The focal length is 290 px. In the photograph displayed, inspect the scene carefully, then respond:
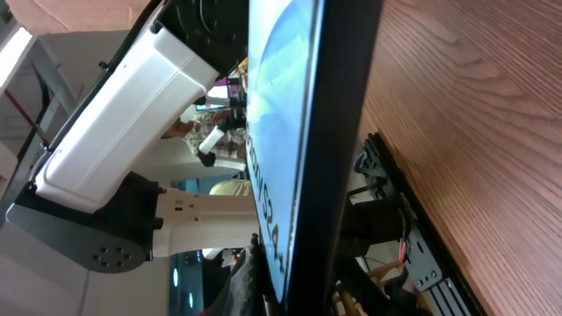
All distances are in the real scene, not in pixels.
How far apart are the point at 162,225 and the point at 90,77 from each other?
13.694ft

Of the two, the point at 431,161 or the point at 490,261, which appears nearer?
the point at 490,261

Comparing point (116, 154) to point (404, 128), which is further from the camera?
point (404, 128)

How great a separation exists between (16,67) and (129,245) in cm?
338.0

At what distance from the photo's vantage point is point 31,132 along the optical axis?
2.898m

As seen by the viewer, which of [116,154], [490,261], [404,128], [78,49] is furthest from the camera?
[78,49]

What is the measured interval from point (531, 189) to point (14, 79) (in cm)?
409.2

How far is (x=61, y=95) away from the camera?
330.7 cm

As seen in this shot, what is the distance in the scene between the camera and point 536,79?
0.802ft

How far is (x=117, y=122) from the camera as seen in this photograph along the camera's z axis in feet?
0.726

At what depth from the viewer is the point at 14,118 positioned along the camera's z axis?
2.933 meters

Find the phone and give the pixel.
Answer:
[302,132]

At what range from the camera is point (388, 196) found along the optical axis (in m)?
0.436

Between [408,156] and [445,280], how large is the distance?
172 millimetres

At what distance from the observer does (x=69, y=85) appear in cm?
360.4

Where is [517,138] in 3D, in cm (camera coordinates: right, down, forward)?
(22.5, -1.7, 26.4)

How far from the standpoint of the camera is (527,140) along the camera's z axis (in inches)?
10.11

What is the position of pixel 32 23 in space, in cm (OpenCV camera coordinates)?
(-51.7, -28.0, 59.3)
